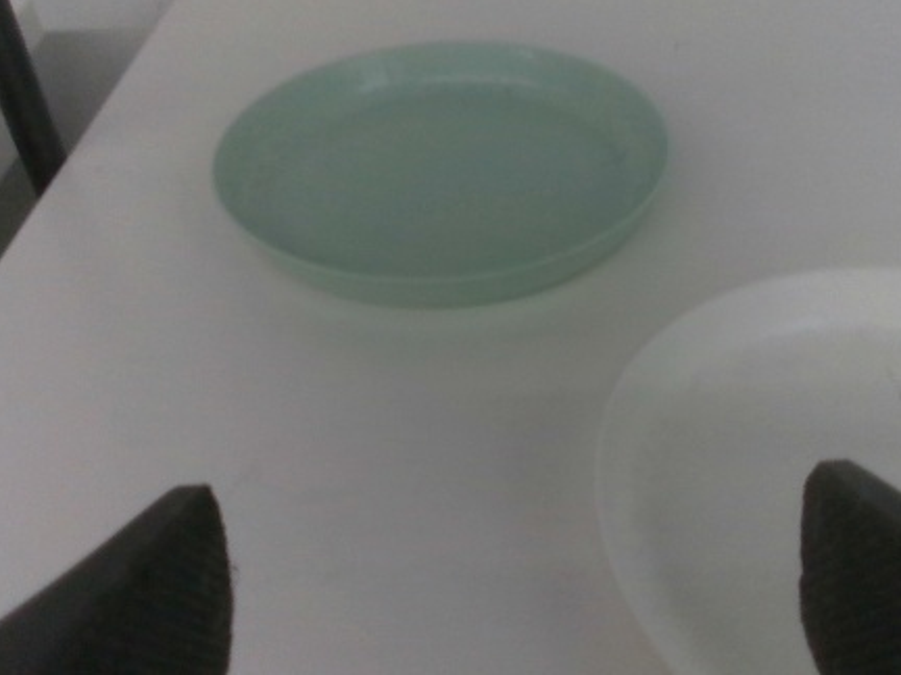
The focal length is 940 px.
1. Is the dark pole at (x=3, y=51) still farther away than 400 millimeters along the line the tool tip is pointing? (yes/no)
No
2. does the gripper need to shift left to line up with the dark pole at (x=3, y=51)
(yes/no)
Yes
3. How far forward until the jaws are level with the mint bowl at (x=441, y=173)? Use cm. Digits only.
30.4
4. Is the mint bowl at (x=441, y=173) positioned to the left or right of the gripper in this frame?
left
